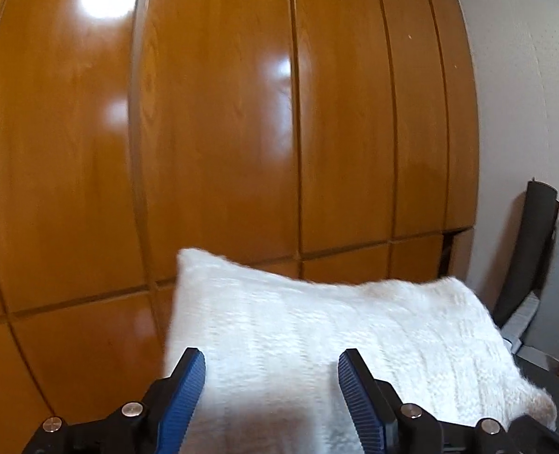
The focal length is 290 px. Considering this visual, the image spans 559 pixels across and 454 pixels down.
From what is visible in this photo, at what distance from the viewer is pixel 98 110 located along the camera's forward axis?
45.2cm

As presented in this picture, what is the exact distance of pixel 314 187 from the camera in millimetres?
749

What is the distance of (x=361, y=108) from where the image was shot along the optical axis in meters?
0.77

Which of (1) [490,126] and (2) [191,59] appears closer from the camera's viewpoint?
(2) [191,59]

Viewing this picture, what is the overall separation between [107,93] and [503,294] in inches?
58.29

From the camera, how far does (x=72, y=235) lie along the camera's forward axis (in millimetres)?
474

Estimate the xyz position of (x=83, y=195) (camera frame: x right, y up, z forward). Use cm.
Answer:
(-38.5, 7.8, 47.3)

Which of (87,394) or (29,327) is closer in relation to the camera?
(29,327)

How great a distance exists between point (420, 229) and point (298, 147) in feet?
2.07

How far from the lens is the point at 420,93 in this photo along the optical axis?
2.931ft

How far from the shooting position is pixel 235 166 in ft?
2.05

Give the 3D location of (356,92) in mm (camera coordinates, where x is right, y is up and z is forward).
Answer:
(221, 398, 753)

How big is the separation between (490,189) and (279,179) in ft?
3.77

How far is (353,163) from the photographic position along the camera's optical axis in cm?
79.9

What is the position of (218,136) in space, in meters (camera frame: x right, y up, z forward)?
(-0.129, 0.198, 0.591)

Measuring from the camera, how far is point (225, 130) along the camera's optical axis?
0.60 meters

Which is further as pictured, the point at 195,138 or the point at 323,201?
the point at 323,201

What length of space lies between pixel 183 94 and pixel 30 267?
0.49 m

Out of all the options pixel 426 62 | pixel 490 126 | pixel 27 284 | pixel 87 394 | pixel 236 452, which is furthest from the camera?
pixel 490 126

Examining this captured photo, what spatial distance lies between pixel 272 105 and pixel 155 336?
2.008 ft

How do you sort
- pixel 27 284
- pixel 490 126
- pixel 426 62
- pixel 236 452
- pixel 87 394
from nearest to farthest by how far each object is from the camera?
pixel 236 452
pixel 27 284
pixel 87 394
pixel 426 62
pixel 490 126

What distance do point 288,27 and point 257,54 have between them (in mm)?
129

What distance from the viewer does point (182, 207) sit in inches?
23.12
